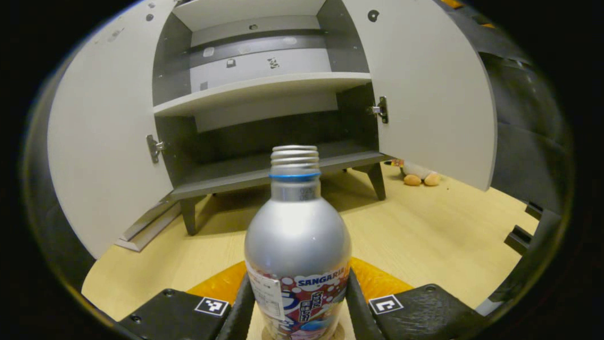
Say the depth of the spot at pixel [432, 201]. I need it in cm. Answer: Approximately 33.5 cm.
Is it the spot at pixel [251, 228] or the spot at pixel [436, 198] that's farther from the camera? Answer: The spot at pixel [436, 198].
Checking: how far is the spot at pixel [226, 227] from my camera right now, in cm? Answer: Approximately 35.8 cm.
Please tell me the depth of the spot at pixel [148, 158] as seen from the camera. I need it in cm. Answer: Approximately 22.4 cm.
